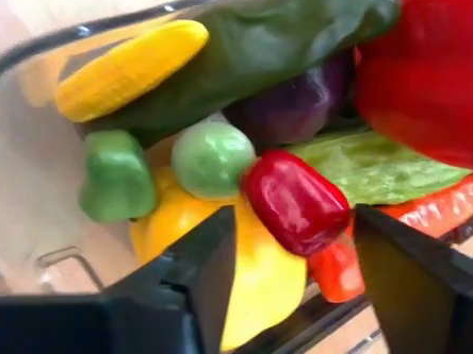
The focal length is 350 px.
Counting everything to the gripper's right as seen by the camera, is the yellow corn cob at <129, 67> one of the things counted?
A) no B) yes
A) no
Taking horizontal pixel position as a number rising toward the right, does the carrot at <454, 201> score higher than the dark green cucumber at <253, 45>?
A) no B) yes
B) yes
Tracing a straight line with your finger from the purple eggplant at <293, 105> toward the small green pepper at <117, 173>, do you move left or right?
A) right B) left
B) left
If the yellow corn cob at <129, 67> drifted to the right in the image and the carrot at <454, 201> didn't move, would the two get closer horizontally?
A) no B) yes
B) yes
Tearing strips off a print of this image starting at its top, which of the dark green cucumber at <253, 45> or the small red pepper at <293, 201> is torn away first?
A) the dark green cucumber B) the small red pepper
A) the dark green cucumber
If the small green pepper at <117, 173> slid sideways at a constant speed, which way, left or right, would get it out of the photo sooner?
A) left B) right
A) left
